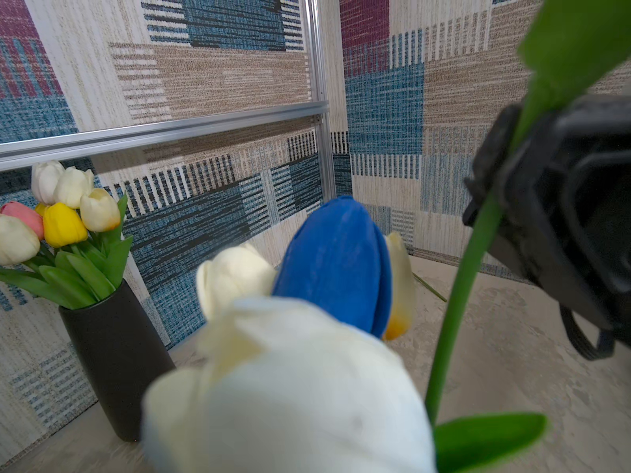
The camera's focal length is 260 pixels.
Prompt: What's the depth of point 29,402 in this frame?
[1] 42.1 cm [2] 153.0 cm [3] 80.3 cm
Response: [1]

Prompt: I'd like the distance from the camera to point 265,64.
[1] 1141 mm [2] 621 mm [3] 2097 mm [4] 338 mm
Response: [2]

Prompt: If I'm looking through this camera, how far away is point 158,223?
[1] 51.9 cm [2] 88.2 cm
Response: [1]

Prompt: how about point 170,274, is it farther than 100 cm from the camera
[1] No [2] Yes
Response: [1]

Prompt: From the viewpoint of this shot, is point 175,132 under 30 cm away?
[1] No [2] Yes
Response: [1]

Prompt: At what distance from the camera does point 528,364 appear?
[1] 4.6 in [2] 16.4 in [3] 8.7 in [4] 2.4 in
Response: [2]

